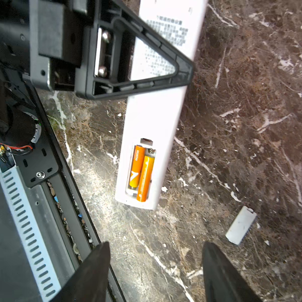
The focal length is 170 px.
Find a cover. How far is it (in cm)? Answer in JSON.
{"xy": [241, 225], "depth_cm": 28.8}
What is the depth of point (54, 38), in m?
0.099
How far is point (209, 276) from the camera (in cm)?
7.9
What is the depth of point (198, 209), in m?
0.303
